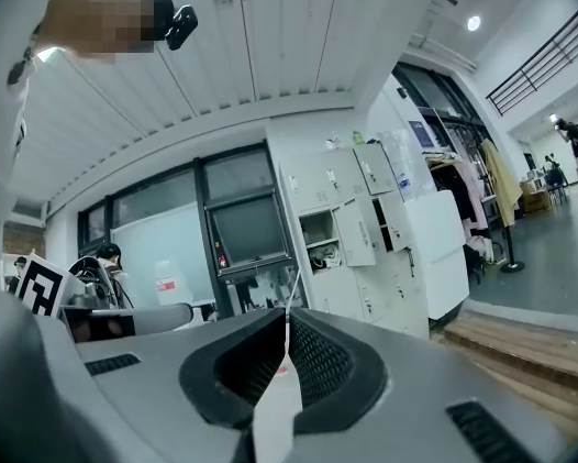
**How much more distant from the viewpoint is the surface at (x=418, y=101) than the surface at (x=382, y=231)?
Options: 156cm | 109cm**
109cm

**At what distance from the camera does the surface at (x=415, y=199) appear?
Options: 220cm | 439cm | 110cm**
110cm

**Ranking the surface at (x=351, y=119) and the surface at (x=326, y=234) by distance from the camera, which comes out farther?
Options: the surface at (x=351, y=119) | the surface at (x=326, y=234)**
the surface at (x=351, y=119)

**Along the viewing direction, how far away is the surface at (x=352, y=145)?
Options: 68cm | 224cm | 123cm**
123cm

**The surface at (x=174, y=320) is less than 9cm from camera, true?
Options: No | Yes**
No

